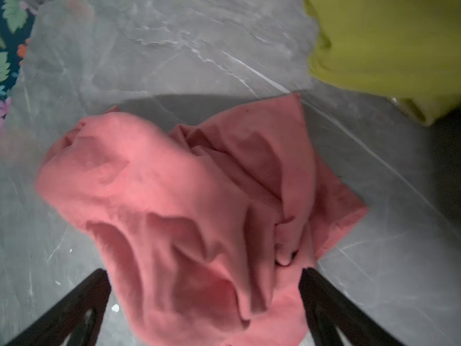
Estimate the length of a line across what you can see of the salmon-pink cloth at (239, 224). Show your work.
Physical span ≈ 25.1 cm
Edges: (92, 239), (364, 213)
Span in the image = √((364 − 92)² + (239 − 213)²) = 273 px
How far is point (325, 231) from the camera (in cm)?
16.5
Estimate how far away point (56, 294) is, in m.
0.303
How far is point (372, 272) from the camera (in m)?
0.160
